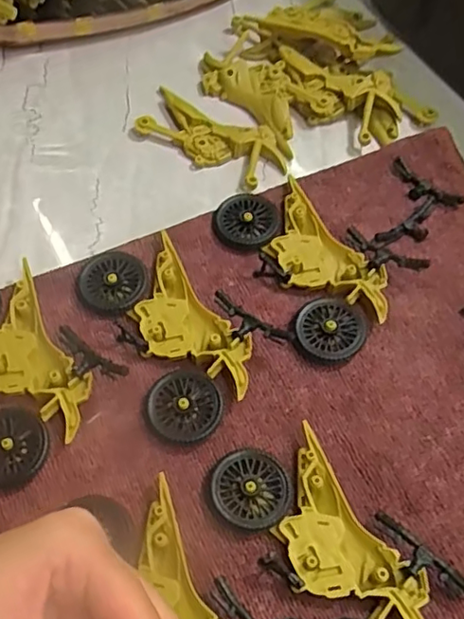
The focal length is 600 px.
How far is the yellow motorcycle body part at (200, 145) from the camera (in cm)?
38.8
